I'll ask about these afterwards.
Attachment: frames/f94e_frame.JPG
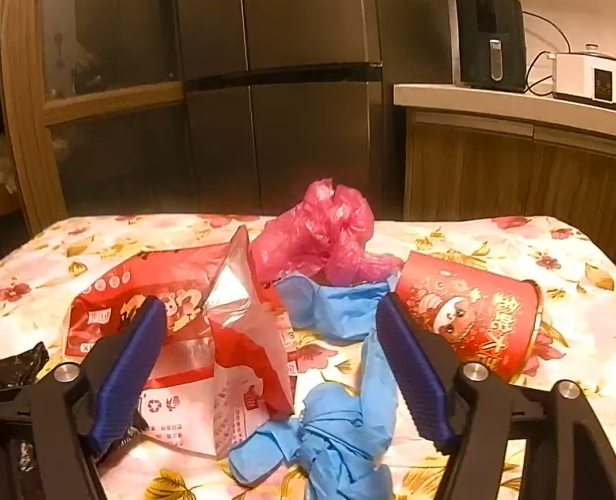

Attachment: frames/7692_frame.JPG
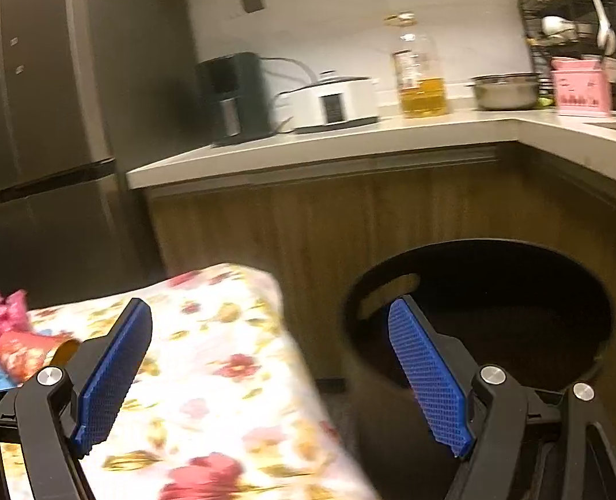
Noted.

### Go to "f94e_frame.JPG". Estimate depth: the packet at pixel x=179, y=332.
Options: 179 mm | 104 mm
179 mm

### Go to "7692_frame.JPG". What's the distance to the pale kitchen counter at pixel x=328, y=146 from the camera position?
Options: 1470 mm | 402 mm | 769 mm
769 mm

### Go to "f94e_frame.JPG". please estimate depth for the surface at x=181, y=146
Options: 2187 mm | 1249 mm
1249 mm

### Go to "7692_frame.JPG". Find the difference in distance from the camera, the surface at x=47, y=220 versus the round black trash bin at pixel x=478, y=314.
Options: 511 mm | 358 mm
511 mm

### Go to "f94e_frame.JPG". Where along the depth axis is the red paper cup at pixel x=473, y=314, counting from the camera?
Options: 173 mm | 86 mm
173 mm

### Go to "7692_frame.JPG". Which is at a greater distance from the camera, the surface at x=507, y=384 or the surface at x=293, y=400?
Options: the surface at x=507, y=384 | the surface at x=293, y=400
the surface at x=293, y=400

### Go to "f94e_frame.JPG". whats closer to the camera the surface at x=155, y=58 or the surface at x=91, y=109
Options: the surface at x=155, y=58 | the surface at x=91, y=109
the surface at x=91, y=109

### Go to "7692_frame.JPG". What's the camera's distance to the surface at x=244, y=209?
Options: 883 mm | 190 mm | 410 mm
883 mm

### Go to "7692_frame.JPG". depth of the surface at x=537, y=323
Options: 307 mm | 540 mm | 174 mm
307 mm

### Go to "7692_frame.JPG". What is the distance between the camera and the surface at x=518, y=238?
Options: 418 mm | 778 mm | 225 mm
778 mm

